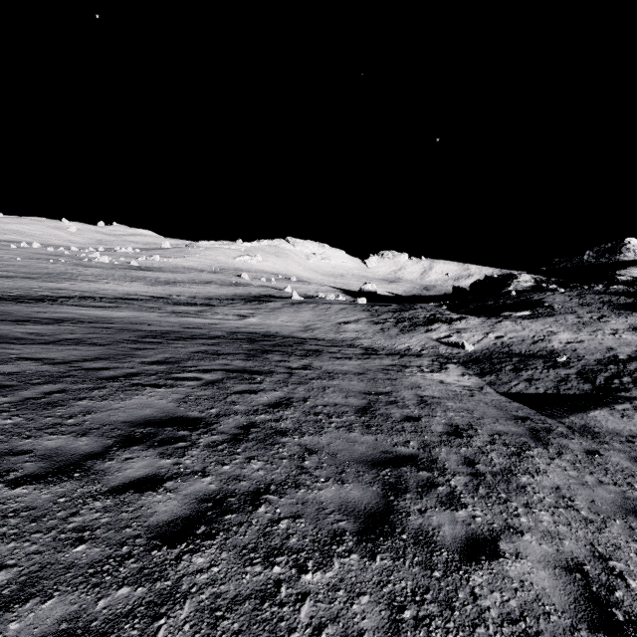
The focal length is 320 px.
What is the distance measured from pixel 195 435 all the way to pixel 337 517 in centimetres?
292

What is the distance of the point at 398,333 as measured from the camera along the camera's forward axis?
23219 millimetres

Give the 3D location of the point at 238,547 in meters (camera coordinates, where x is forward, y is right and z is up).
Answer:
(3.21, -0.81, -2.31)

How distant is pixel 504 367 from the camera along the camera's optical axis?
54.6 ft

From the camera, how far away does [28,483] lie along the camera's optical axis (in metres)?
3.79

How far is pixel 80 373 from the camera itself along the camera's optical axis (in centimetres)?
793

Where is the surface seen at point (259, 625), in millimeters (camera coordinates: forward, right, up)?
(2480, -461, -2391)

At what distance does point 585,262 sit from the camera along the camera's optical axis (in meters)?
56.2

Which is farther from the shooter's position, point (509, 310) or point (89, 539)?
point (509, 310)

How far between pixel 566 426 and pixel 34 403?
12927 millimetres

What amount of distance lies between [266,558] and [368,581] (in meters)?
1.00

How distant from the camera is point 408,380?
1194 centimetres

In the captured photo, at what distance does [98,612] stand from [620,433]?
1227 cm

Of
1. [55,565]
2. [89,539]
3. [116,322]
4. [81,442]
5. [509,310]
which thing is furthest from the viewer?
[509,310]

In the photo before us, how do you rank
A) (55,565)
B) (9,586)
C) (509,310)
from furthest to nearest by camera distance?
1. (509,310)
2. (55,565)
3. (9,586)

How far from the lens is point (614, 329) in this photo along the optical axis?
80.4 feet

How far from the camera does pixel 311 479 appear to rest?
460 cm

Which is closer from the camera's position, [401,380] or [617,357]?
[401,380]

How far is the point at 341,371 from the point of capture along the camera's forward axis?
11883 millimetres

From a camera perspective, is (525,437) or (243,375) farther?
(243,375)

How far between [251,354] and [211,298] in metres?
25.7

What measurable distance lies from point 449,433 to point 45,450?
7.27m

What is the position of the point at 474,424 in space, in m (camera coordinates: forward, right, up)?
(7.96, 3.89, -2.65)
